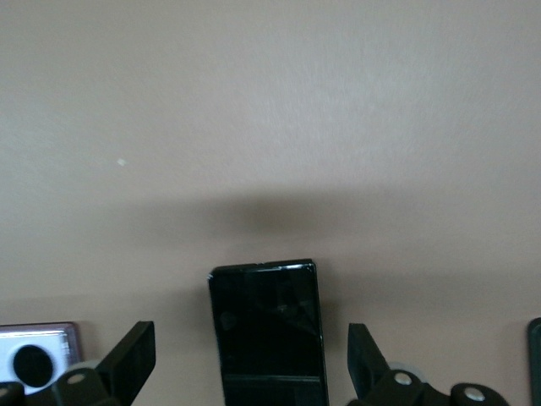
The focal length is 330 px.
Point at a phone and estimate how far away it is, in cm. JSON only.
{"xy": [265, 304], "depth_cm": 20.6}
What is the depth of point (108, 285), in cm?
22.7
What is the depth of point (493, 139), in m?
0.197
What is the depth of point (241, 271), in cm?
20.6
